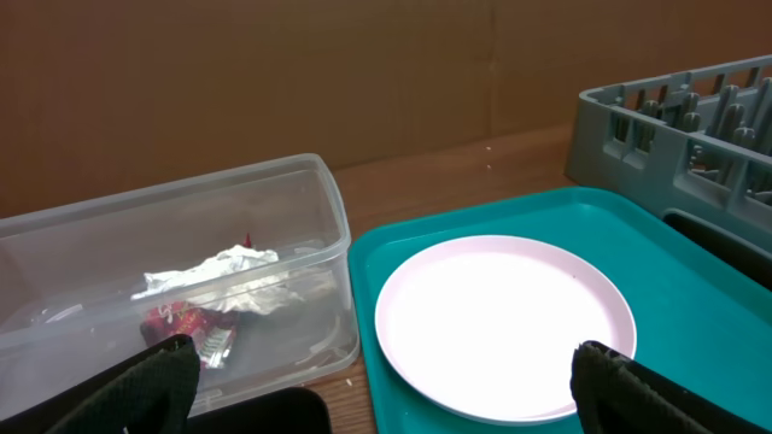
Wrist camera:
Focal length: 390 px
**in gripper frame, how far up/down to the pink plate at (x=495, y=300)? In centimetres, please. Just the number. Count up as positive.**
-12.8

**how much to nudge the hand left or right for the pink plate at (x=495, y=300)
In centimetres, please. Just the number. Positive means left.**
-8.8

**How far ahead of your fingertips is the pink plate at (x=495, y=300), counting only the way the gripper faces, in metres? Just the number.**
0.185

